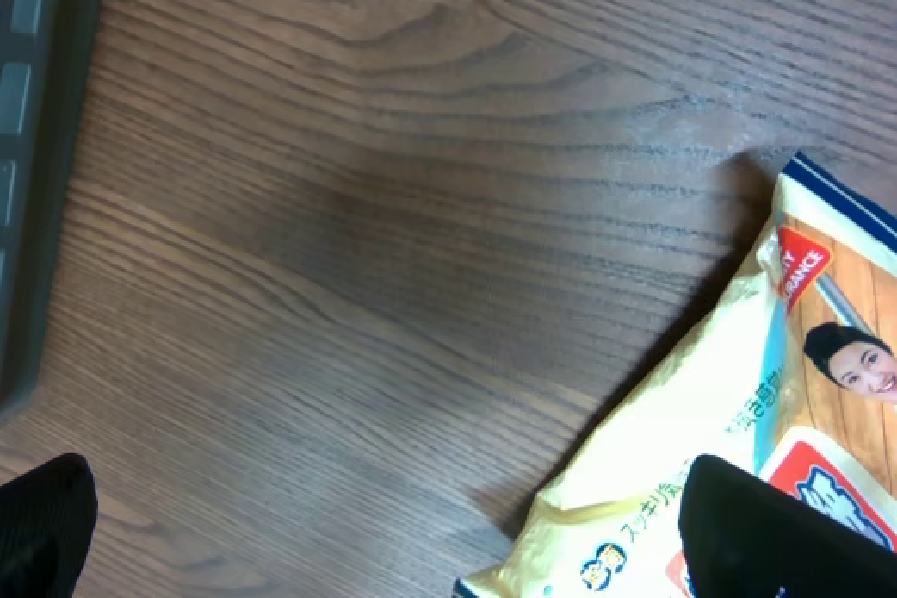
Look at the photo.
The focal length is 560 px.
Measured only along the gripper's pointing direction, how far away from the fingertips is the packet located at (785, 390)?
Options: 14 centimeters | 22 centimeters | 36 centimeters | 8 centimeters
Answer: 8 centimeters
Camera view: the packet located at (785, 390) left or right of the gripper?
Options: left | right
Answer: right
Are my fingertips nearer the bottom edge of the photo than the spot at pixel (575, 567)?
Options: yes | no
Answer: no
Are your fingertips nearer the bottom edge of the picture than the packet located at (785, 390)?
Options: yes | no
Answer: yes
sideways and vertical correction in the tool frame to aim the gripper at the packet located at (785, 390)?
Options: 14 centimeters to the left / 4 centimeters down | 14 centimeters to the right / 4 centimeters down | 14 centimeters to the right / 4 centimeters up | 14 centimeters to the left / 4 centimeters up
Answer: 14 centimeters to the right / 4 centimeters down
